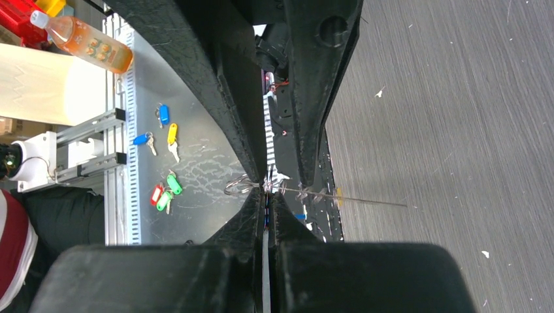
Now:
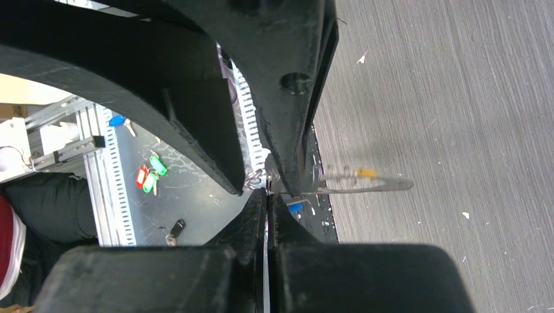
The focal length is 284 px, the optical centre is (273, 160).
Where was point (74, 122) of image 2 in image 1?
[101, 140]
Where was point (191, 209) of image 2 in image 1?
[201, 230]
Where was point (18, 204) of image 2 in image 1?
[35, 214]
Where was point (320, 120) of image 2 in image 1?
[336, 149]
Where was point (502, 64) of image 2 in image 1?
[518, 104]
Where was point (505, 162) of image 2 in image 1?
[525, 200]
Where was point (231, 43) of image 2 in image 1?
moved
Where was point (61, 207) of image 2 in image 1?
[74, 220]
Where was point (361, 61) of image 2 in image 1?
[378, 95]
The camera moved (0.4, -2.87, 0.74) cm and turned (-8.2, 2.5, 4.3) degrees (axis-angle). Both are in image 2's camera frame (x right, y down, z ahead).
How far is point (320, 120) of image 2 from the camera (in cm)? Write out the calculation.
Same point in image 1: (336, 149)
Lens distortion: small
Without the rotation = (336, 149) rotated by (8.2, -2.5, -4.3) degrees = (322, 104)
Parallax in y = 104 − 120 = -16 px
Pixels from centre = 104 − 160 = -56 px
Depth = (focal length × move down − pixels from centre × move ahead) ÷ parallax = (284 × (-2.87) − (-56) × 0.74) ÷ (-16) = (-815.08 − (-41.44)) ÷ (-16) = -773.64 ÷ (-16) = 48.4 cm
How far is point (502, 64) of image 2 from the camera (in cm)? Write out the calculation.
Same point in image 1: (518, 104)
Lens distortion: small
Without the rotation = (518, 104) rotated by (8.2, -2.5, -4.3) degrees = (501, 45)
Parallax in y = 45 − 64 = -19 px
Pixels from centre = 45 − 160 = -115 px
Depth = (focal length × move down − pixels from centre × move ahead) ÷ parallax = (284 × (-2.87) − (-115) × 0.74) ÷ (-19) = (-815.08 − (-85.1)) ÷ (-19) = -729.98 ÷ (-19) = 38.4 cm
